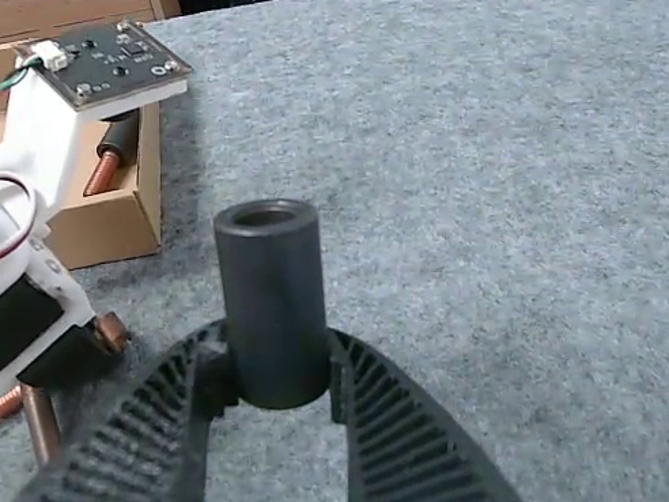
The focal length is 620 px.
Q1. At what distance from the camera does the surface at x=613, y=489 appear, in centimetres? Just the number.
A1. 20

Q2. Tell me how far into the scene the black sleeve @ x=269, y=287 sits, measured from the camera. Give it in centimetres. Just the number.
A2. 11

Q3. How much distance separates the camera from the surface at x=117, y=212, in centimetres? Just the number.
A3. 27

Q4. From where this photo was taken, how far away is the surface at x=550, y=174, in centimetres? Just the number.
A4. 28

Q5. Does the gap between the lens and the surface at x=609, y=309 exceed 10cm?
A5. yes

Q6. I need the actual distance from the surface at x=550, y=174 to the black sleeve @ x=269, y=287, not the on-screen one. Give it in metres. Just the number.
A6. 0.20

